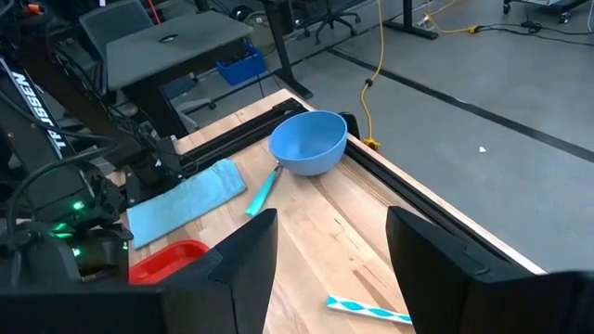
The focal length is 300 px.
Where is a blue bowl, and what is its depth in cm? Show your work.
Pixel: (308, 138)
Opposite edges: (269, 143), (345, 143)
Span in the image = 345 - 269 = 76 px
True span: about 14.7 cm
Distance = focal length * true span / span in the image = 300 * 14.7 / 76 = 58.0 cm
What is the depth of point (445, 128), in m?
1.889
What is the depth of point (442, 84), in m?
2.263
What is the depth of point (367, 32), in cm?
335.6
